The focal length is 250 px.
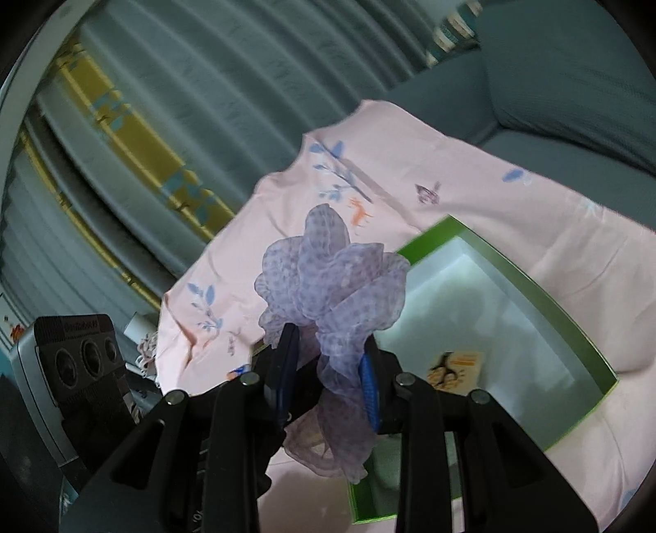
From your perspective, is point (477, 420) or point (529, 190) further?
point (529, 190)

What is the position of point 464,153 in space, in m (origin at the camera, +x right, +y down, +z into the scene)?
(0.270, -0.233, 0.416)

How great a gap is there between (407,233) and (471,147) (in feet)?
0.769

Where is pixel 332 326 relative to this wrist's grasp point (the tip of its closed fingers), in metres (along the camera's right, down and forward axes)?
(0.000, -0.015, -0.035)

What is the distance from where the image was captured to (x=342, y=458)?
0.311 feet

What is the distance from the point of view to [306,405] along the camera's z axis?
9.6cm

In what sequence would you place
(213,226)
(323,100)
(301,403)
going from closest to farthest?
(301,403)
(323,100)
(213,226)

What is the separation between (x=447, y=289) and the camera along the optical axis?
0.303 m

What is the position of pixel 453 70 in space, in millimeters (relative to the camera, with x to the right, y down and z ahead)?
(357, -572, 492)

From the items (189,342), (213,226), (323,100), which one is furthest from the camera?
(213,226)

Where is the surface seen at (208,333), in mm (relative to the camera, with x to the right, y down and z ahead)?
(-405, 215, 759)

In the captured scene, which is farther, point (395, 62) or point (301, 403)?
point (395, 62)

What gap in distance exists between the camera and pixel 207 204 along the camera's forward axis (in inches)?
40.67

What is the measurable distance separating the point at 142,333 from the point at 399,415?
4.926 feet

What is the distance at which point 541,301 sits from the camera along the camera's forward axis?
0.496ft

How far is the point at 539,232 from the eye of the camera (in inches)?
9.89

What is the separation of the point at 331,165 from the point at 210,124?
0.690m

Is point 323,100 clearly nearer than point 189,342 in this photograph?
No

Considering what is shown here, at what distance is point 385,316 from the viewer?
0.091 metres

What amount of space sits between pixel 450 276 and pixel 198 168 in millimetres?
1084

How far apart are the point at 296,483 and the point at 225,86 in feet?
4.033

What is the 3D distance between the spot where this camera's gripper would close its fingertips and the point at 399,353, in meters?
0.190

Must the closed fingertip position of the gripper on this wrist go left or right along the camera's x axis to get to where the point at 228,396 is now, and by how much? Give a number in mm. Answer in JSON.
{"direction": "left", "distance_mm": 32}

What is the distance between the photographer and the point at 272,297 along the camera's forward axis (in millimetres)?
114

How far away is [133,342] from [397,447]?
190.1 centimetres

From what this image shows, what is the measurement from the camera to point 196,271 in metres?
0.733

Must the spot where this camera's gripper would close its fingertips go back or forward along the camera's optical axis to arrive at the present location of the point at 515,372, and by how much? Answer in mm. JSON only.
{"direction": "forward", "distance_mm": 46}
